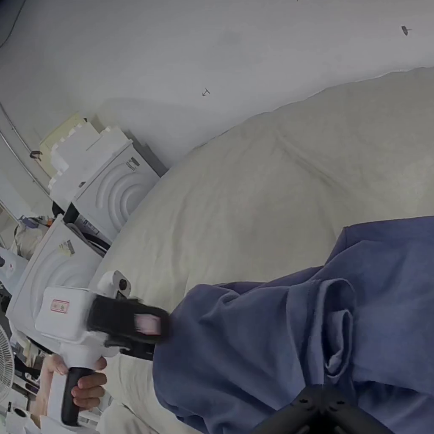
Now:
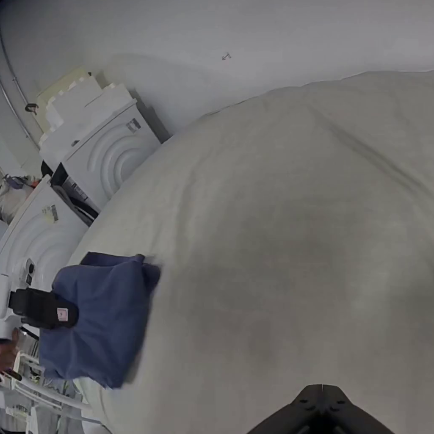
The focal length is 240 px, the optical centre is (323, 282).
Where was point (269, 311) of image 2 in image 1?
[228, 280]
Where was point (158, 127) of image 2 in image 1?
[156, 163]
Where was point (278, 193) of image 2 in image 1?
[241, 205]
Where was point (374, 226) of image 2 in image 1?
[296, 214]
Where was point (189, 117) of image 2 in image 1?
[181, 151]
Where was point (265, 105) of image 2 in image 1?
[242, 133]
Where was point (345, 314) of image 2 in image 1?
[270, 272]
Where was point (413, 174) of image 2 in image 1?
[331, 171]
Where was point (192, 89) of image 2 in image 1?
[180, 126]
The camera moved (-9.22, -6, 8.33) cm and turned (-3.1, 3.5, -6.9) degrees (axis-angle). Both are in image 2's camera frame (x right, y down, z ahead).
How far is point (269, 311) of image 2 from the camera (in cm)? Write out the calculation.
Same point in image 1: (228, 280)
Lens distortion: too large to triangulate
Depth ~ 20.6 cm
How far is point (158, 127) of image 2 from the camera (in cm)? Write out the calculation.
Same point in image 1: (156, 163)
Lens distortion: too large to triangulate
Depth ~ 107.3 cm
